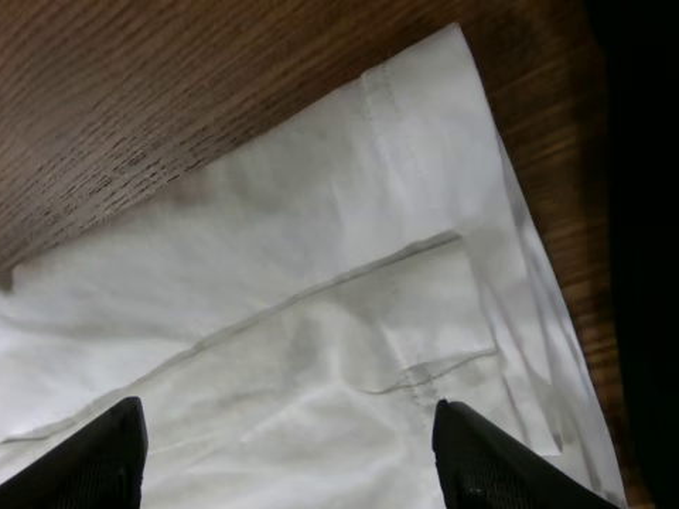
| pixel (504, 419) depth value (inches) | 5 |
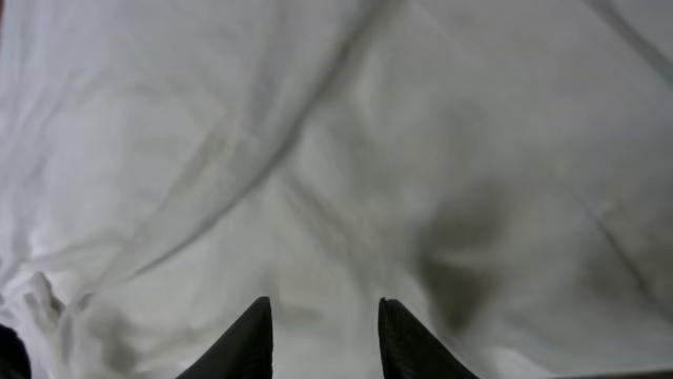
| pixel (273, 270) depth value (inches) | 6 |
